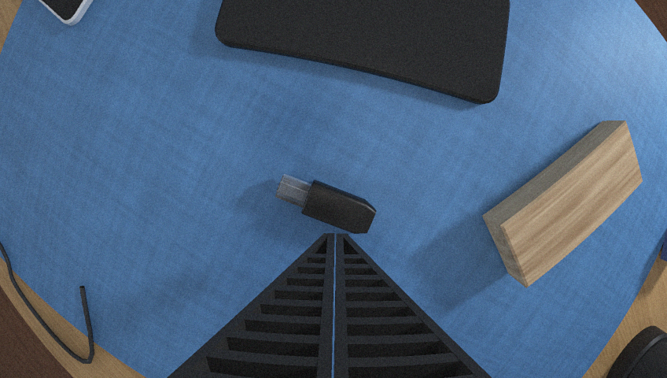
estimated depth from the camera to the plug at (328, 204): 159 millimeters
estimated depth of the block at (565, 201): 150 millimeters
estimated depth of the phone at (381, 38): 152 millimeters
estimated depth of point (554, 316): 188 millimeters
